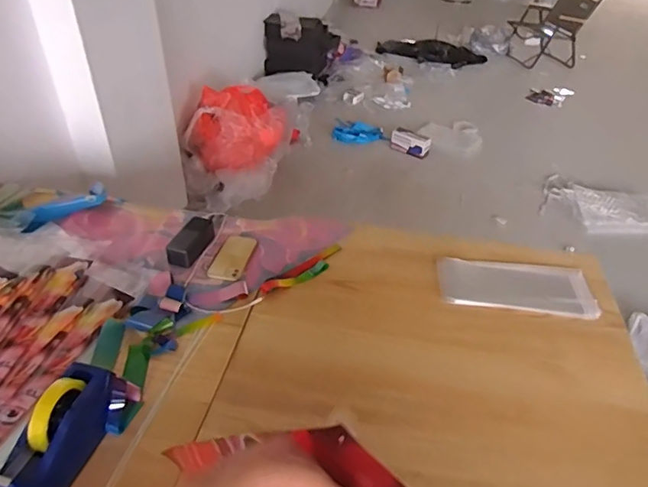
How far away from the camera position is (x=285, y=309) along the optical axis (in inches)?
39.59

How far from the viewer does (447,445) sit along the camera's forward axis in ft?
2.603

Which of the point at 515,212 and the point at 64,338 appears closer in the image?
the point at 64,338

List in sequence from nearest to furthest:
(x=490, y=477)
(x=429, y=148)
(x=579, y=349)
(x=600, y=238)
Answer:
(x=490, y=477)
(x=579, y=349)
(x=600, y=238)
(x=429, y=148)

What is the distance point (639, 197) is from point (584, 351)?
168.0 cm

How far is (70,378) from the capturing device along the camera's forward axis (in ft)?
2.352

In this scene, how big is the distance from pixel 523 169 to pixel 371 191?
80.9 centimetres

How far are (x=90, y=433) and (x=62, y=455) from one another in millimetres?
51

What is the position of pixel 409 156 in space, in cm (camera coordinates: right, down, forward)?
(46.2, -46.4, 263.0)

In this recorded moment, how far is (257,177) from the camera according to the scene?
7.424ft

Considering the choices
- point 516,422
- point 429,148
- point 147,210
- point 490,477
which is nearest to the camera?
point 490,477

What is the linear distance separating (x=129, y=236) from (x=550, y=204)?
1880 millimetres

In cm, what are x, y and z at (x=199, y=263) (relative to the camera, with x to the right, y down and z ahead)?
(-27.3, 4.5, 109.2)

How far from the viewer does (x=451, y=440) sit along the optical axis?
801 millimetres

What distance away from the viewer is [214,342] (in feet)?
3.050

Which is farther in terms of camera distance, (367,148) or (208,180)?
(367,148)

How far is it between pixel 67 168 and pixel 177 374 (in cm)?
92.4

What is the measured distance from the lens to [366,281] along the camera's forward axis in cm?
107.7

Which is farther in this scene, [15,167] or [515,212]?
[515,212]

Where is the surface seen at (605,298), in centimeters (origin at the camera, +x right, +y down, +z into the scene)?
(61.5, 12.0, 104.4)

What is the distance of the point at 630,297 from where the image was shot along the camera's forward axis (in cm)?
177.2

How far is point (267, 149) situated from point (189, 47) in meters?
0.577

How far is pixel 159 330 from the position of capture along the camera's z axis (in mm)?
928
